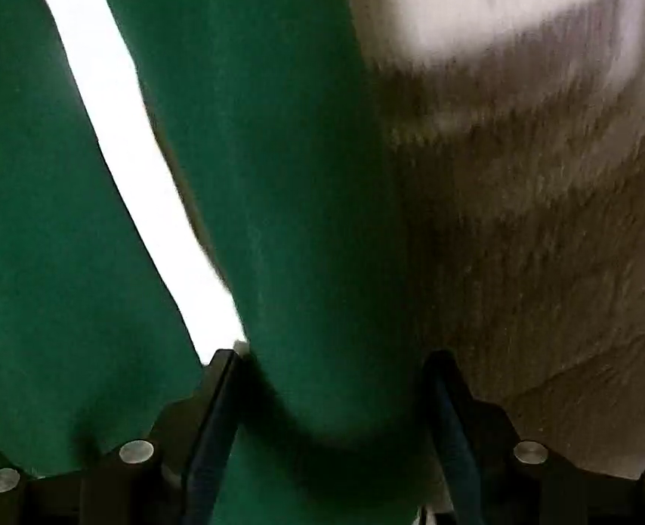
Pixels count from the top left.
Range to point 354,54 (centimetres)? Approximately 8.4 centimetres
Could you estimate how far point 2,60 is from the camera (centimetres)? Approximately 10.9 centimetres
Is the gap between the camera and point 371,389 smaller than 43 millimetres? Nope
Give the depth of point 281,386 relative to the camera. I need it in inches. Approximately 4.1 inches
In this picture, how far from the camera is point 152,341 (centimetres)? Approximately 13.0 centimetres
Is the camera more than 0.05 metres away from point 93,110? Yep
